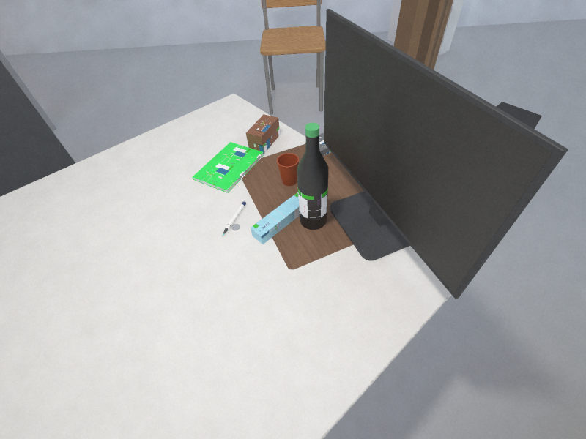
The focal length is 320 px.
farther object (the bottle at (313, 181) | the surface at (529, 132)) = The bottle at (313, 181)
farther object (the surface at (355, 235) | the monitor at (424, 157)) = The surface at (355, 235)
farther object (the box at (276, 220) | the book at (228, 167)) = The book
